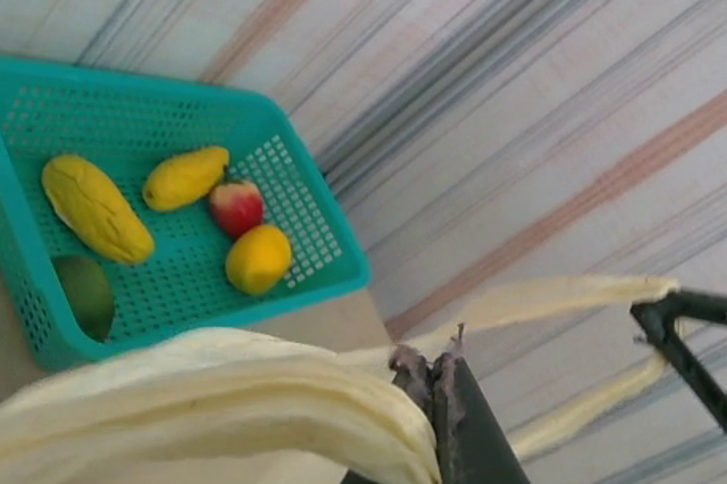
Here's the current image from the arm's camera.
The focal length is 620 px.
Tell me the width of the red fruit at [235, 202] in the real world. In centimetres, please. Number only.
5.5
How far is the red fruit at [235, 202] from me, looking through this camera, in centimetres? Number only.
68.5
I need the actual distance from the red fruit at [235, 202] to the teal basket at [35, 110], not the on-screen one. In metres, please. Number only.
0.220
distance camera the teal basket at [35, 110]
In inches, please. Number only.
20.7
